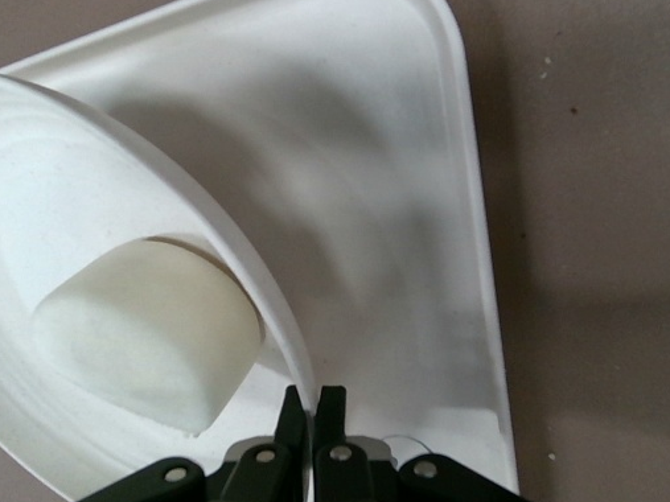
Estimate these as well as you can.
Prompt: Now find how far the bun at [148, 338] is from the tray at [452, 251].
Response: 9.0 cm

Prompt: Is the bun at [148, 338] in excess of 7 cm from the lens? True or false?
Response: True

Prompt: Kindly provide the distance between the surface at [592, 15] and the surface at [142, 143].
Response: 11.9 cm

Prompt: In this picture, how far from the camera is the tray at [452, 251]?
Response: 15.3 cm

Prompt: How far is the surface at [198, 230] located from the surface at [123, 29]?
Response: 8.4 cm

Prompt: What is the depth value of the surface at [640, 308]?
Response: 13.5 cm

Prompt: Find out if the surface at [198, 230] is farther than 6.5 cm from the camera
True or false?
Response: True

